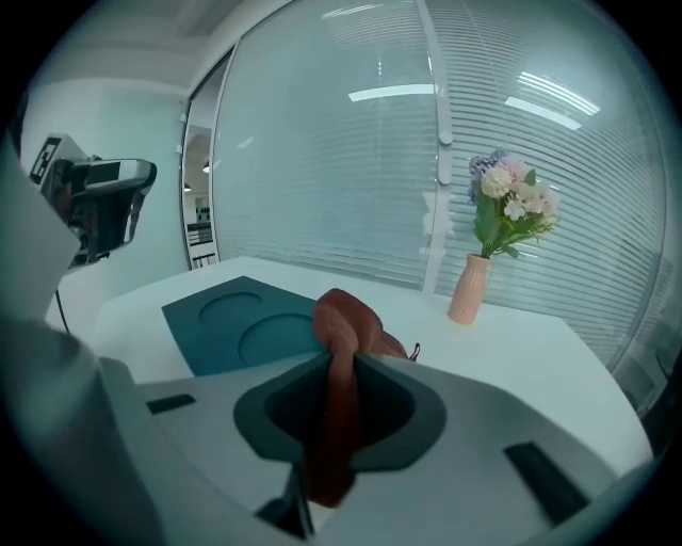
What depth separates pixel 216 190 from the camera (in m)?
0.717

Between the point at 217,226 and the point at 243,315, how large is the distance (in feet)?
3.059

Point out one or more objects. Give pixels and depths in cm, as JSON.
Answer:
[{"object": "cloth", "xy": [344, 352], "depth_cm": 10.4}, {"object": "vase", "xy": [469, 285], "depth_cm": 24.9}]

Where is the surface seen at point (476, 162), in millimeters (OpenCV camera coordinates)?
(229, -187, 196)

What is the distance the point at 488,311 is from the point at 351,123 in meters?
0.627

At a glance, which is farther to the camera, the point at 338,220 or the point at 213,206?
the point at 213,206

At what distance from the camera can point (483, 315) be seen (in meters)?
0.297

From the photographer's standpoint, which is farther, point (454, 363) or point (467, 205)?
point (467, 205)

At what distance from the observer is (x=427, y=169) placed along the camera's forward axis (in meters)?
0.326

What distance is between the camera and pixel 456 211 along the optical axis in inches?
12.67

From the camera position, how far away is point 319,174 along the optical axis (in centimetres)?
45.7

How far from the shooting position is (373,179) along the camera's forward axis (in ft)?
1.295

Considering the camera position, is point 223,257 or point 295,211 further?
point 223,257

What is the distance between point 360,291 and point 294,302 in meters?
0.228

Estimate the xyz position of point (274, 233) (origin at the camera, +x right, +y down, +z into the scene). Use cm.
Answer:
(-27.6, -15.3, 60.3)

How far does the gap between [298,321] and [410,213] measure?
36.6 centimetres

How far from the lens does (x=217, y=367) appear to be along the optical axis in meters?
0.099

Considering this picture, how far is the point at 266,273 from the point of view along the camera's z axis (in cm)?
49.5
